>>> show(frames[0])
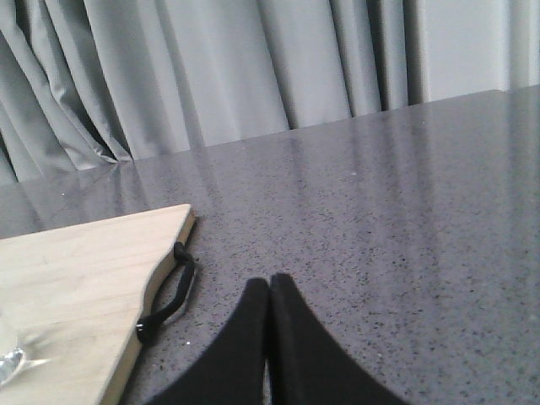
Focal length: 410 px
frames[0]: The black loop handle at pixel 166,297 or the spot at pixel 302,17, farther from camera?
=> The spot at pixel 302,17
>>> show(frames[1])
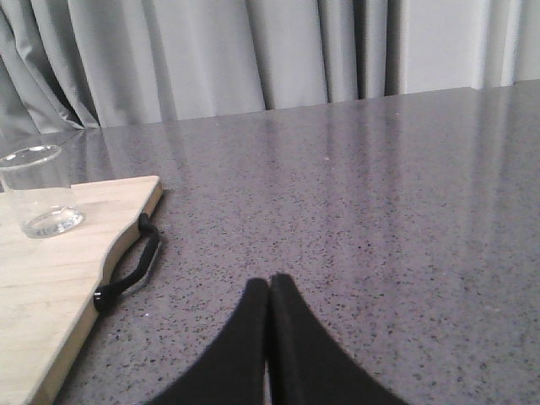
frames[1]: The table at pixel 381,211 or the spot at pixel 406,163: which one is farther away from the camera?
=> The spot at pixel 406,163
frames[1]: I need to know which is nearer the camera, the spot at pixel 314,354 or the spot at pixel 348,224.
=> The spot at pixel 314,354
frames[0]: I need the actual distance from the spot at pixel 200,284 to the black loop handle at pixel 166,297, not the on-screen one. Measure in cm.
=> 2.6 cm
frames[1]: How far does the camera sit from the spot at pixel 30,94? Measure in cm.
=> 70.8 cm
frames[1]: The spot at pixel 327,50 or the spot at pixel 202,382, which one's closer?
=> The spot at pixel 202,382
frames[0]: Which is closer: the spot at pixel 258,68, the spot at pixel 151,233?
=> The spot at pixel 151,233
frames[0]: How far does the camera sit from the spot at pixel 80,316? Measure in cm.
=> 28.2 cm
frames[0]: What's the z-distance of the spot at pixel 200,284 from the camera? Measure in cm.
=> 31.9 cm
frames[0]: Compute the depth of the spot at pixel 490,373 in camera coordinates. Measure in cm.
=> 19.6 cm
